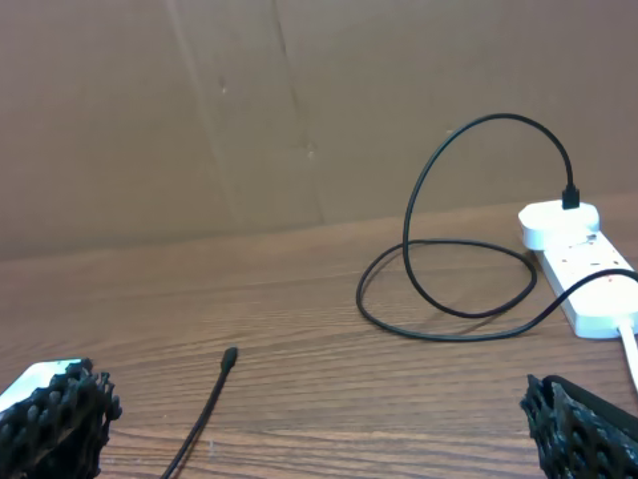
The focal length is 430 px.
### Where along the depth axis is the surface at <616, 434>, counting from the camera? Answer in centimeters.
roughly 6.9 cm

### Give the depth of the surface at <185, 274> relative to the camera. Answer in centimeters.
roughly 60.6 cm

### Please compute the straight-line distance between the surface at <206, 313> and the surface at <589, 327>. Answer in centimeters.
roughly 38.1 cm

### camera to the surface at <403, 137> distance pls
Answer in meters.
roughly 0.580 m

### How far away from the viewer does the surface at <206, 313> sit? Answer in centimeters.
roughly 50.1 cm

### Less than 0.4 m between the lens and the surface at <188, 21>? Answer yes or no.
no

